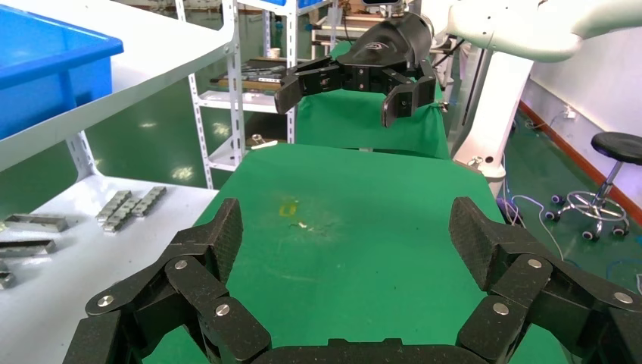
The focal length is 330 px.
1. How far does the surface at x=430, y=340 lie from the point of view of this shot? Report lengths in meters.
Roughly 0.447 meters.
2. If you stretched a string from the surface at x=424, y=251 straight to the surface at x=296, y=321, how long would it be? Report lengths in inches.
~10.3 inches
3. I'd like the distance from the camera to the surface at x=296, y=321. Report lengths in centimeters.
45.9 centimeters.
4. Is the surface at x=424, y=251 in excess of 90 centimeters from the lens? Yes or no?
No.
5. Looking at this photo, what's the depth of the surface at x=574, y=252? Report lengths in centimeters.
It's roughly 190.0 centimeters from the lens.
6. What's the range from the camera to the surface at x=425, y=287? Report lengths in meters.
Looks like 0.520 meters.
